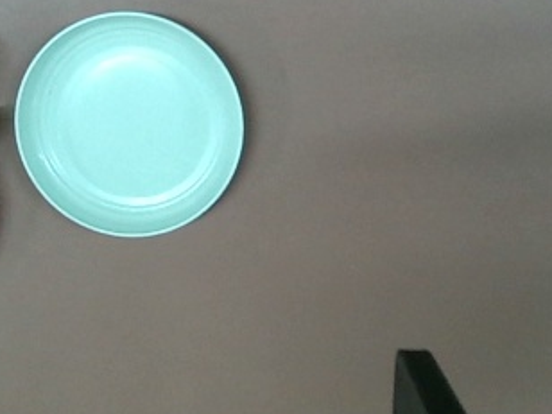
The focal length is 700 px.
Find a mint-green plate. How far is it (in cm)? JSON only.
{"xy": [128, 110], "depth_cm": 61.8}
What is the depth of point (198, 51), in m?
0.593
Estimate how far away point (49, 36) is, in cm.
61.1
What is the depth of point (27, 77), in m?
0.592
